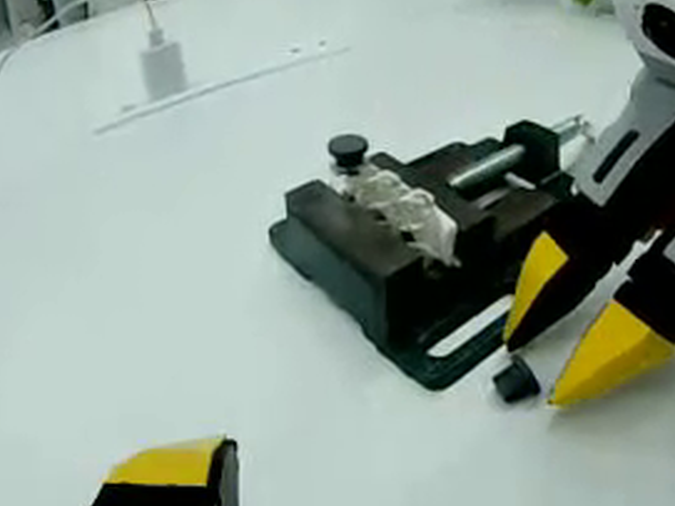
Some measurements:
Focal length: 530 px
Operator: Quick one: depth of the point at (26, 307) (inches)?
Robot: approximately 10.5in
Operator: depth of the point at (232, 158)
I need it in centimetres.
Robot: approximately 37.2cm
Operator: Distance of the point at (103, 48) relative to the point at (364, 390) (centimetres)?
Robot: approximately 69.4cm
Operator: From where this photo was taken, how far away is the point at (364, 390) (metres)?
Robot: approximately 0.209m
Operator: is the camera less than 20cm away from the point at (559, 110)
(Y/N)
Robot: N
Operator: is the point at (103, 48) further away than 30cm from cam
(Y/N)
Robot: Y
